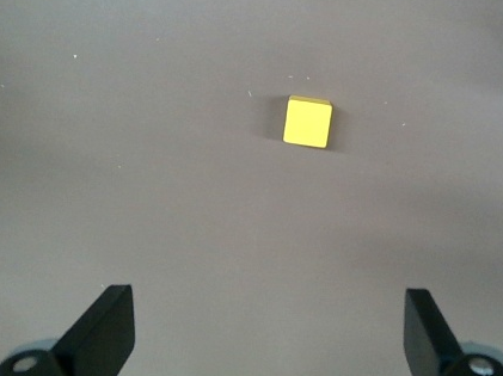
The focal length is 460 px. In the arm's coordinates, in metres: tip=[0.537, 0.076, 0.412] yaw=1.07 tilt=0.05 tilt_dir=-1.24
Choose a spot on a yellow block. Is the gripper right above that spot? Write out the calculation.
Yellow block: at (307, 121)
Where the gripper would land: (302, 135)
Gap right in the picture ≈ 0.006 m
Gap up in the picture ≈ 0.017 m
Picture right, in the arm's axes = (cos(yaw), sin(yaw)) = (cos(1.07), sin(1.07)) = (0.480, 0.877)
Picture up, in the arm's axes = (-sin(yaw), cos(yaw)) = (-0.877, 0.480)
Move = gap right · picture right + gap up · picture up = 0.006 · (0.480, 0.877) + 0.017 · (-0.877, 0.480) = (-0.012, 0.013) m
Goal = tip + move = (0.537, 0.076) + (-0.012, 0.013) = (0.525, 0.089) m
Length of the move = √((-0.012)² + 0.013²) = 0.018 m
Lined up (within 0.02 m)? 0.018 < 0.02, so yes
